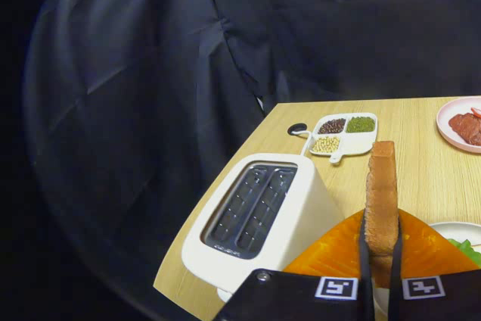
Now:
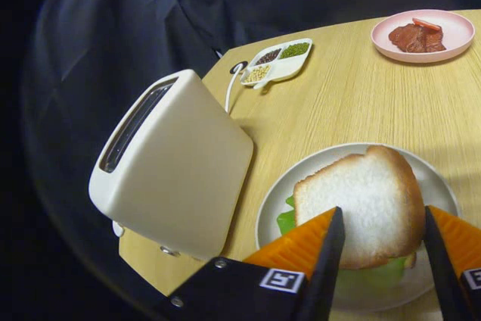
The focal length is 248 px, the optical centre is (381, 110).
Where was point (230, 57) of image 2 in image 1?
[282, 114]
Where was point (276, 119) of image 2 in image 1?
[356, 192]
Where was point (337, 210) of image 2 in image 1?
hidden
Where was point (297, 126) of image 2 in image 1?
hidden
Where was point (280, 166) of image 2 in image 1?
hidden
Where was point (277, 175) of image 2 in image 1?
hidden
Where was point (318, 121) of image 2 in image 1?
[401, 200]
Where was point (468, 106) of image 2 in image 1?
out of view
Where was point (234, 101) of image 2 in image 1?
hidden
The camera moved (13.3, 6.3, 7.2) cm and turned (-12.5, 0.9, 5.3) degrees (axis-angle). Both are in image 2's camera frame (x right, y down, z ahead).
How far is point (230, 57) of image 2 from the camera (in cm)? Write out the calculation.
Same point in image 1: (282, 114)
Lens distortion: too large to triangulate
Estimated depth ~ 62.2 cm
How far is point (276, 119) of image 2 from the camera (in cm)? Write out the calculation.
Same point in image 1: (356, 192)
Lens distortion: too large to triangulate
Estimated depth ~ 37.6 cm
